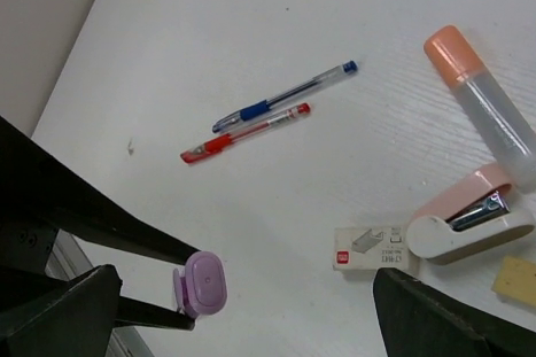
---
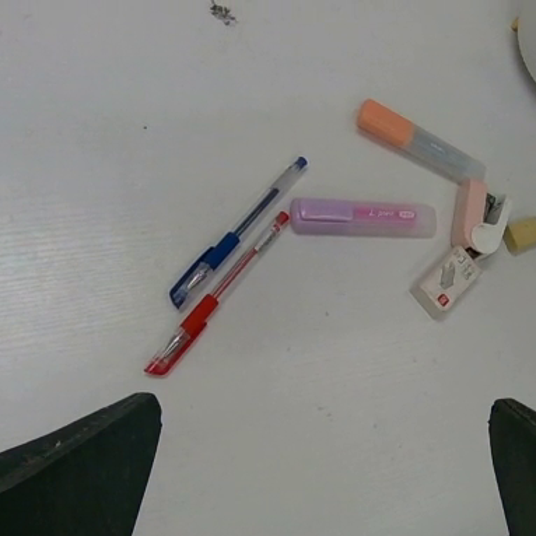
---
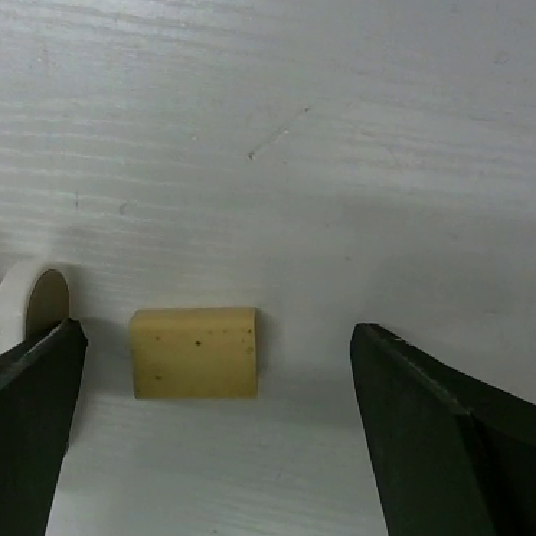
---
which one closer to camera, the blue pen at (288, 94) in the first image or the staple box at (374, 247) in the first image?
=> the staple box
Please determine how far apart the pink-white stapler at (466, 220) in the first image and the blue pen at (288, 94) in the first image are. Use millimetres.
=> about 191 mm
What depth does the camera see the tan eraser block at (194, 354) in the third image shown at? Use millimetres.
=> about 145 mm
